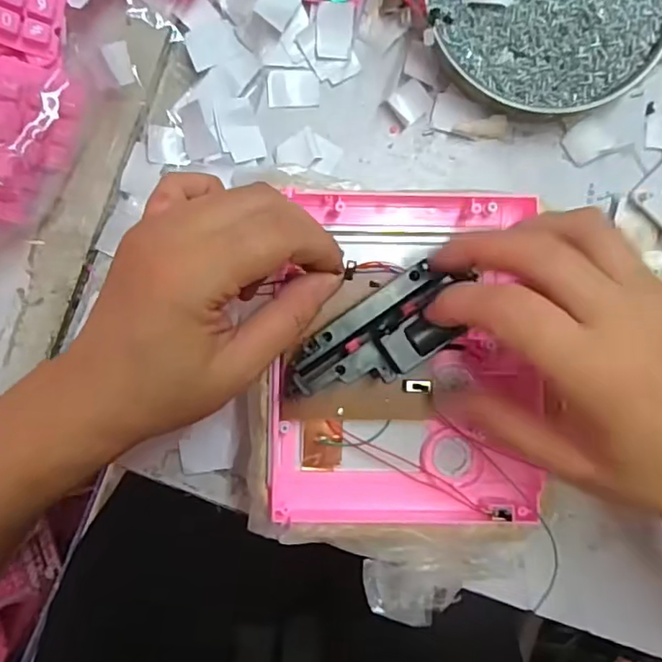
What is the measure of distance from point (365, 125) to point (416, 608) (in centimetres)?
25.9

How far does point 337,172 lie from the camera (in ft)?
1.043

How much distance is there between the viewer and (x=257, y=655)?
36.4 centimetres

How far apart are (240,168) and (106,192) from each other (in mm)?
75

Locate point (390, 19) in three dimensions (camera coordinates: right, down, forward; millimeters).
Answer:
(33, -176, 314)

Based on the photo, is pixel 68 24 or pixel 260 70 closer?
pixel 68 24

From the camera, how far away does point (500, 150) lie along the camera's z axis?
0.328 metres

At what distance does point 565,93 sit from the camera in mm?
322

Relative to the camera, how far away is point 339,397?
28.4 centimetres

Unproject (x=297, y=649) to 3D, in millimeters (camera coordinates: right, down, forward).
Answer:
(-22, 200, 367)

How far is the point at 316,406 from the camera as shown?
28.5 cm

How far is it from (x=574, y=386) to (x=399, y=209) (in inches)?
5.22

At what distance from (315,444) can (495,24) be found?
0.829ft

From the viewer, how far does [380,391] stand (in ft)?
0.927

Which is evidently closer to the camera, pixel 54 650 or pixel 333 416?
pixel 333 416

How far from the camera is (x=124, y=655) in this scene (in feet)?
1.342

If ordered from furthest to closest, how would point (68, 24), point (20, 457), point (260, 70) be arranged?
point (260, 70), point (68, 24), point (20, 457)

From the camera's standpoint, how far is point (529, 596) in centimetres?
33.2

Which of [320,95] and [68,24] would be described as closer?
[68,24]

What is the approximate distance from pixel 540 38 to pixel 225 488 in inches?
12.18

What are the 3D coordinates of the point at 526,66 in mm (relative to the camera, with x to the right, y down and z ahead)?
(110, -151, 324)

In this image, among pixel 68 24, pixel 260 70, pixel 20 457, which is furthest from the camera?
pixel 260 70

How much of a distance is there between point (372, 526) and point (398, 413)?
0.191 ft
